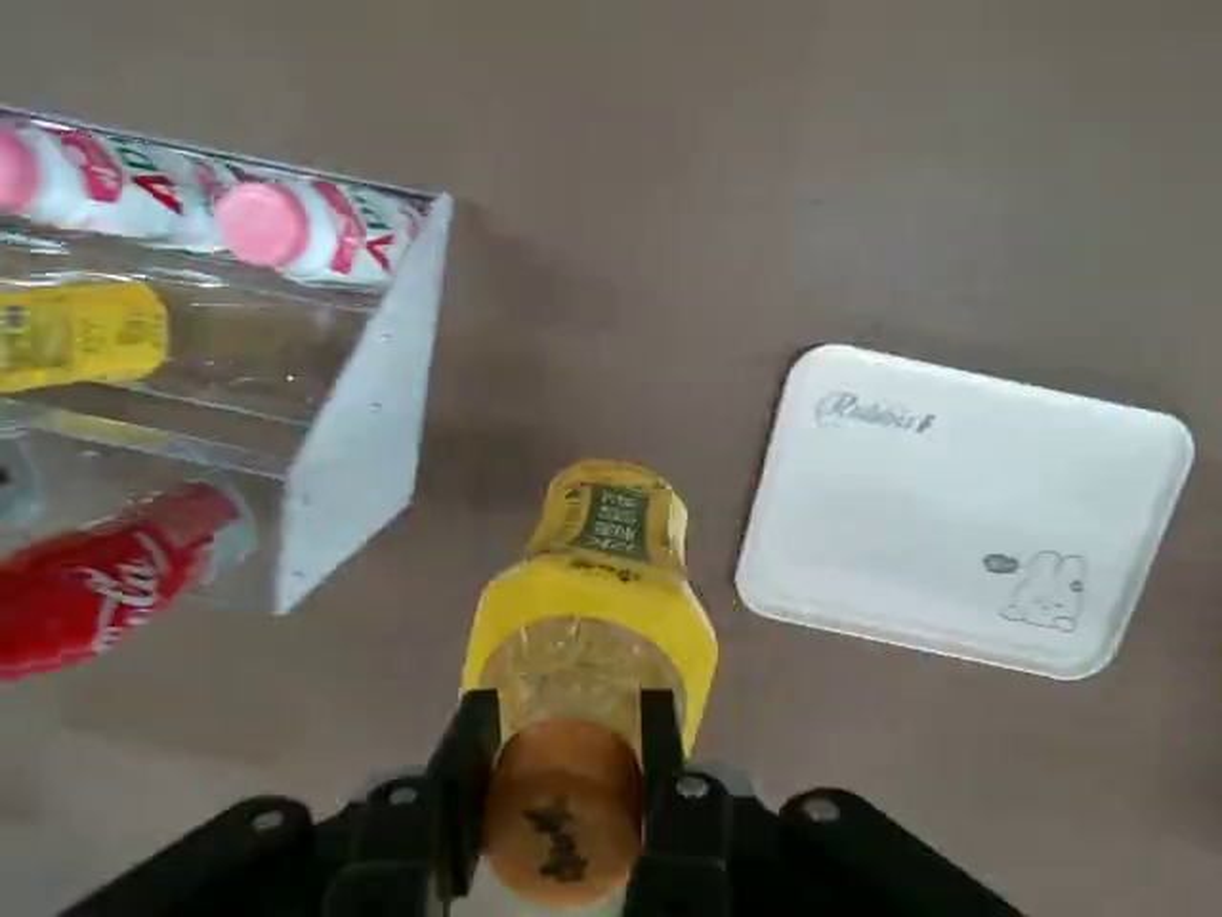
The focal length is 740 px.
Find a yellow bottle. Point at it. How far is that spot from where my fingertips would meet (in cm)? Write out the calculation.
Where the fingertips would meet: pixel (572, 720), depth ≈ 15.6 cm
Yellow bottle: pixel (596, 619), depth ≈ 17.3 cm
Ahead = object depth - fingertip depth = 17.3 - 15.6 = 1.7 cm
Right of the fingertips ≈ 0.5 cm
Down from the fingertips ≈ -1.8 cm
Straight-line distance = √(ahead² + right² + down²) = √(1.7² + 0.5² + (-1.8)²) = 2.5 cm
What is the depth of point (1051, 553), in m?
0.574
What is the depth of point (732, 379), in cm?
56.0
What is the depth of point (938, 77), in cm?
50.4
